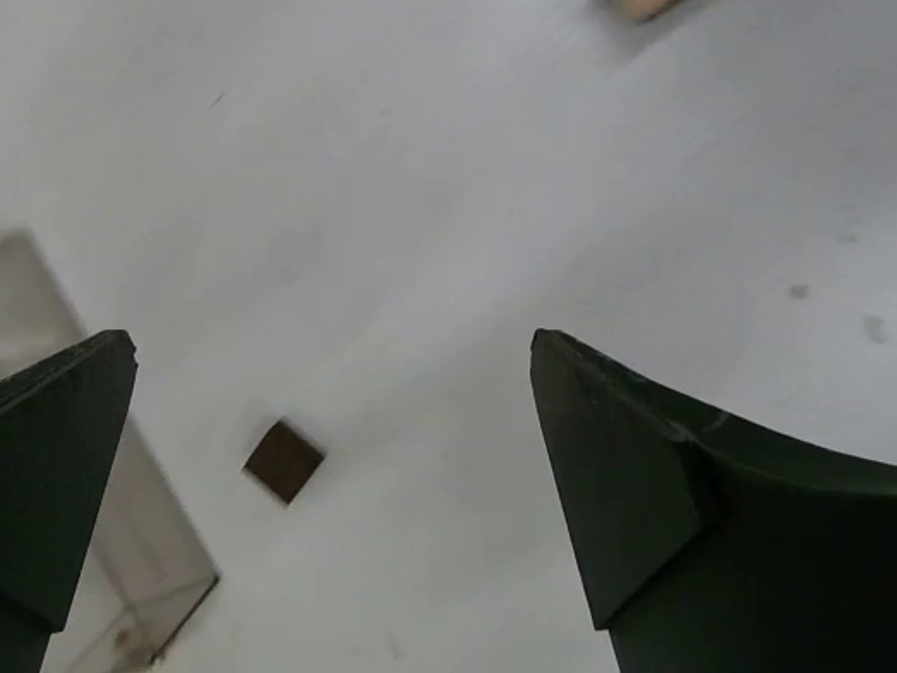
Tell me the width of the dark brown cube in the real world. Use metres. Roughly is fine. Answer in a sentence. My estimate is 0.03m.
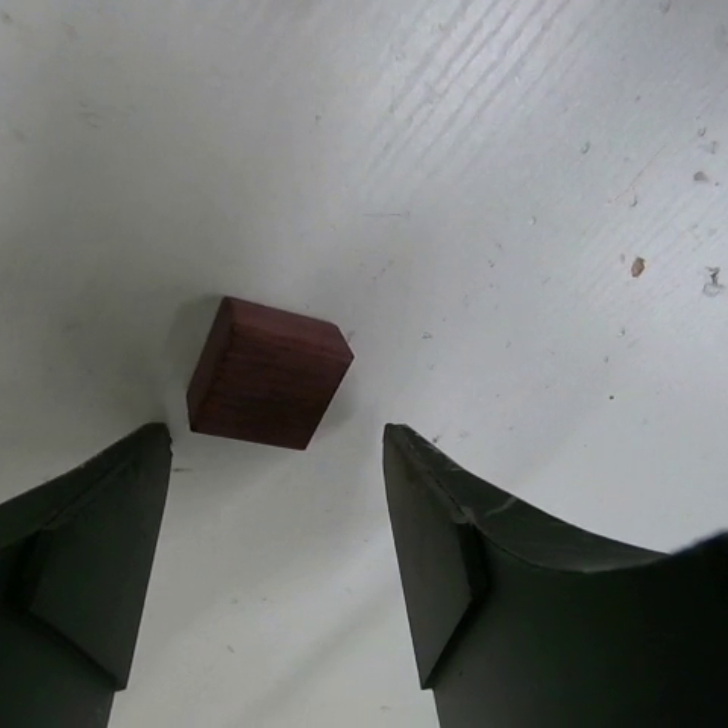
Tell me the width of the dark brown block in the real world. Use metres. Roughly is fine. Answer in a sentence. My estimate is 0.03m.
